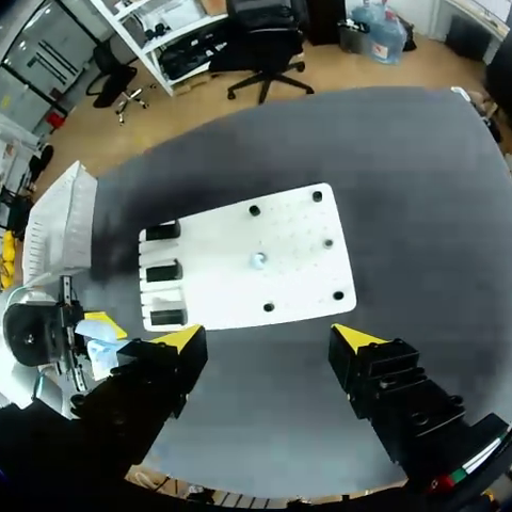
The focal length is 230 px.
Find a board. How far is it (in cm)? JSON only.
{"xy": [289, 289], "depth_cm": 25.8}
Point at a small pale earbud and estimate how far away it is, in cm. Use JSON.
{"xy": [258, 260], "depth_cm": 26.5}
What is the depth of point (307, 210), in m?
0.273
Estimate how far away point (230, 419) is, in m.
0.242
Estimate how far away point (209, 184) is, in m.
0.318
